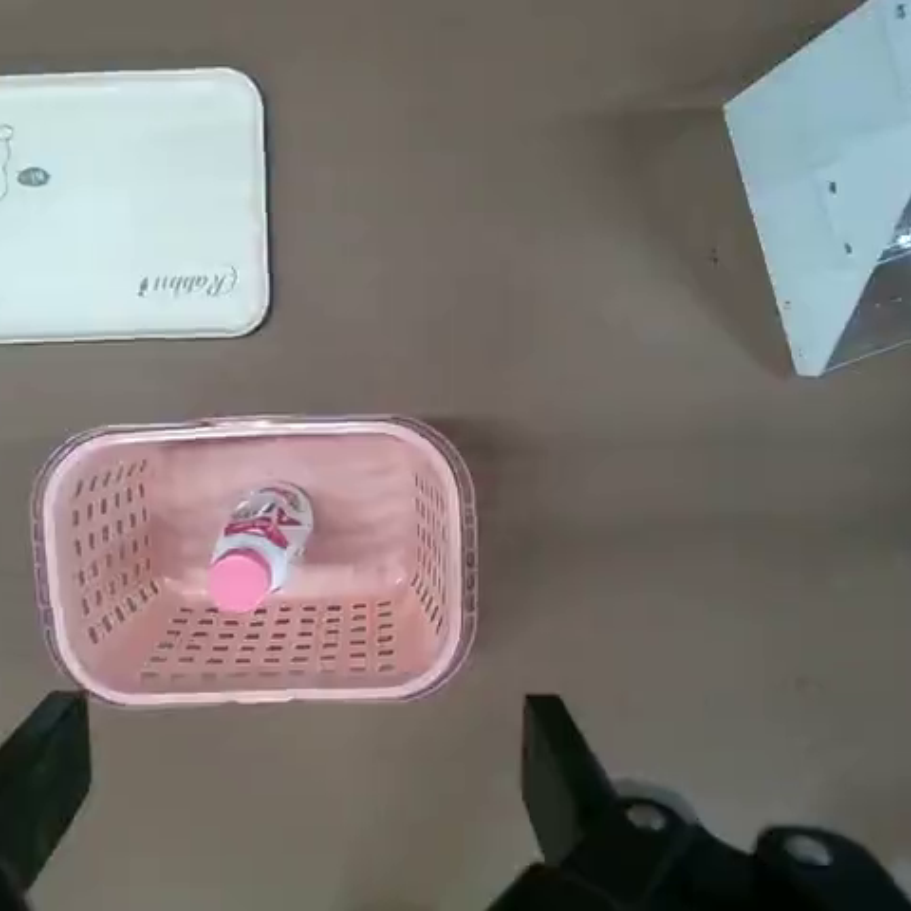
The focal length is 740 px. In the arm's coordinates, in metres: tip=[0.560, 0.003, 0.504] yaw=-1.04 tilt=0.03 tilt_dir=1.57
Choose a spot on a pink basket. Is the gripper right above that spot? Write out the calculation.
Pink basket: at (255, 655)
Going straight down, the gripper lands at: (363, 459)
Offset right in the image ≈ -0.083 m
Offset up in the image ≈ -0.144 m
Image right, in the arm's axes = (cos(yaw), sin(yaw)) = (cos(-1.04), sin(-1.04)) = (0.506, -0.862)
Image up, in the arm's axes = (-sin(yaw), cos(yaw)) = (0.862, 0.506)
Move = offset right × image right + offset up × image up = -0.083 × (0.506, -0.862) + (-0.144) × (0.862, 0.506) = (-0.166, -0.001) m
Goal = tip + move = (0.560, 0.003) + (-0.166, -0.001) = (0.394, 0.002) m
Length of the move = √((-0.166)² + (-0.001)²) = 0.166 m
Lined up (within 0.02 m)? 0.166 ≥ 0.02, so no
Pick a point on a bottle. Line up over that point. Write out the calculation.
Bottle: at (257, 547)
Going straight down, the gripper lands at: (363, 459)
Offset right in the image ≈ -0.064 m
Offset up in the image ≈ -0.038 m
Image right, in the arm's axes = (cos(yaw), sin(yaw)) = (cos(-1.04), sin(-1.04)) = (0.506, -0.862)
Image up, in the arm's axes = (-sin(yaw), cos(yaw)) = (0.862, 0.506)
Move = offset right × image right + offset up × image up = -0.064 × (0.506, -0.862) + (-0.038) × (0.862, 0.506) = (-0.065, 0.036) m
Goal = tip + move = (0.560, 0.003) + (-0.065, 0.036) = (0.495, 0.039) m
Length of the move = √((-0.065)² + 0.036²) = 0.074 m
Lined up to begin with (within 0.02 m)? 0.074 ≥ 0.02, so no
